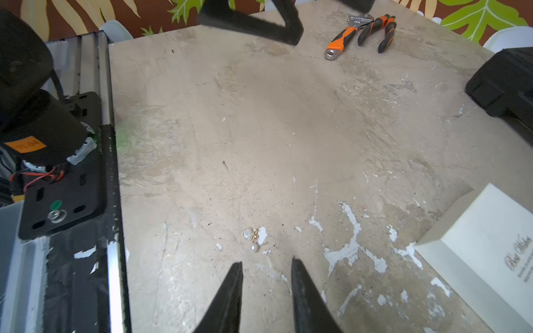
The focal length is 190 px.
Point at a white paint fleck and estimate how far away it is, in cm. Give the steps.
Location: (352, 294)
Edges: (337, 316), (359, 284)
Size in the image = sqrt((359 - 337)^2 + (316 - 284)^2) = 39 px
Physical size: about 3.3 cm
Depth = focal length * physical size / size in the image = 190 * 3.3 / 39 = 16.1 cm
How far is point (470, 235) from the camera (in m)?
0.159
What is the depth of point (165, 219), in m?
0.200
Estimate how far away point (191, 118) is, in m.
0.275
